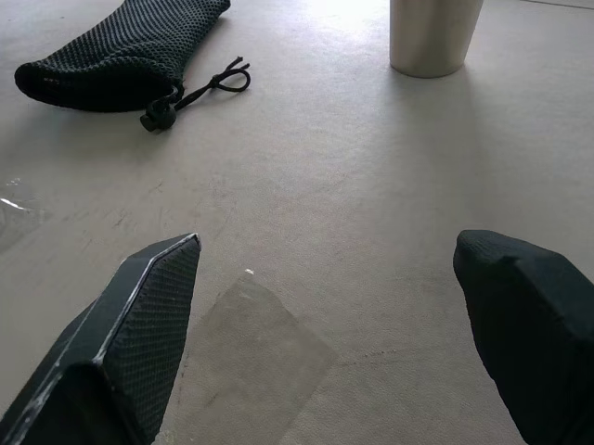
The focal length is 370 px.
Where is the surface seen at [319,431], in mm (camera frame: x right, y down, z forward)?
(8, 64, 112)

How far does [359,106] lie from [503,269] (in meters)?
0.166

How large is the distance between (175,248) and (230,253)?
7.4cm

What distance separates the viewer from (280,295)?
14.3 cm

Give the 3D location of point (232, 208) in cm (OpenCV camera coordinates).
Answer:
(-2.9, -0.8, 17.7)

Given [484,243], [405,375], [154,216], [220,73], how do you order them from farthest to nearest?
[220,73]
[154,216]
[405,375]
[484,243]

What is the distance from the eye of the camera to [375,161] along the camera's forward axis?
18.2 cm

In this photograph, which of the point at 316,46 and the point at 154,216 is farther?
the point at 316,46

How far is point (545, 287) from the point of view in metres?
0.063

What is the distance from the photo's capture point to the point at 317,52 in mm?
267

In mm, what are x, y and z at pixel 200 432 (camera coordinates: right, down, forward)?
(-29, 66, 114)

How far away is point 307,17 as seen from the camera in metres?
0.311

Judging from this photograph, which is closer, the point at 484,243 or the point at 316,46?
the point at 484,243

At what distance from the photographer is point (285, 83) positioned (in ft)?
0.800

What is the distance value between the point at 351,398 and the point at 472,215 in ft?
0.297

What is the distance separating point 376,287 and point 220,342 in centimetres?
6.1

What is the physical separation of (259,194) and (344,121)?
69 mm

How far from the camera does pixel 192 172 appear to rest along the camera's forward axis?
198 millimetres

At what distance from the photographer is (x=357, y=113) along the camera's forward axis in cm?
21.2

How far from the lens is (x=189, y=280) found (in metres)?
0.092

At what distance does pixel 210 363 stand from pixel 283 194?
84mm

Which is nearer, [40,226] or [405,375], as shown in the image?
[405,375]

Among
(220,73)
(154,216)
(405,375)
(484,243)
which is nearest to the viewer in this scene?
(484,243)
